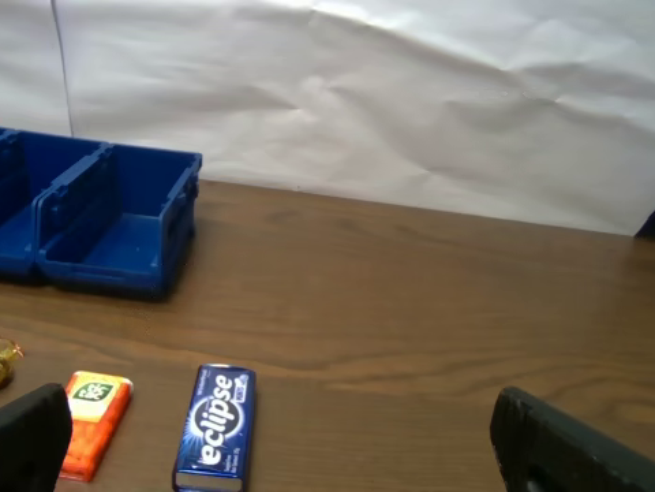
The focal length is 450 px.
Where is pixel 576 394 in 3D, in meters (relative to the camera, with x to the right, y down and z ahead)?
(0.195, 0.117, 0.369)

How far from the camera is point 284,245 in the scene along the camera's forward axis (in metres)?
0.49

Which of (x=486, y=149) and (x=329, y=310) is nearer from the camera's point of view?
(x=329, y=310)

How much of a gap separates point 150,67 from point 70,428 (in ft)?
1.73

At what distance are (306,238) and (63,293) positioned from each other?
10.13 inches

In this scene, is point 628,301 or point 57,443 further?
point 628,301

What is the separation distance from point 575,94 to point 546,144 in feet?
0.21

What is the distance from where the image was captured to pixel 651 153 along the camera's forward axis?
2.051ft

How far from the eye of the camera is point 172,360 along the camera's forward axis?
316 millimetres

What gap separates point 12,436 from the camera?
2.53 inches

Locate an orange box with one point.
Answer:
[97, 412]

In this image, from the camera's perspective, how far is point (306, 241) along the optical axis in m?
0.51

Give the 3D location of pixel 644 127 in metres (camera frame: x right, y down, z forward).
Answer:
(0.399, -0.149, 0.605)

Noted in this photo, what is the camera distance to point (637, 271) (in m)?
0.59

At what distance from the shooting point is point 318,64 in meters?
0.53

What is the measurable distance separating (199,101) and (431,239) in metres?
0.33

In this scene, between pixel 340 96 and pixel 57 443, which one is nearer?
pixel 57 443

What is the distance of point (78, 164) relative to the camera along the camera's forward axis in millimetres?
380
